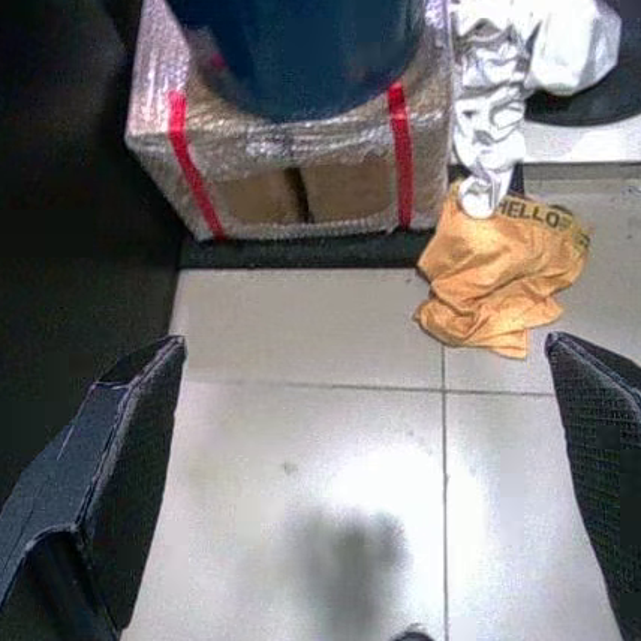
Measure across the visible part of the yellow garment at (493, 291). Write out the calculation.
Physical span ≈ 19.0 cm
Edge pixels: (479, 346), (518, 197)
Apparent span = √((518 − 479)² + (346 − 197)²) = 154 px
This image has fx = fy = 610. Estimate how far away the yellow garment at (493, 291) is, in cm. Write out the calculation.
Distance = focal length × physical span ÷ apparent span = 610 × 19.0 ÷ 154 = 75.3 cm
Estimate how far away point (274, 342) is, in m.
0.788
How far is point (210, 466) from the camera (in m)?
0.739
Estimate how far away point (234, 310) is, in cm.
81.2
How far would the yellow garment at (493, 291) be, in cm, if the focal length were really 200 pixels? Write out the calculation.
Distance = focal length × physical span ÷ apparent span = 200 × 19.0 ÷ 154 = 24.7 cm
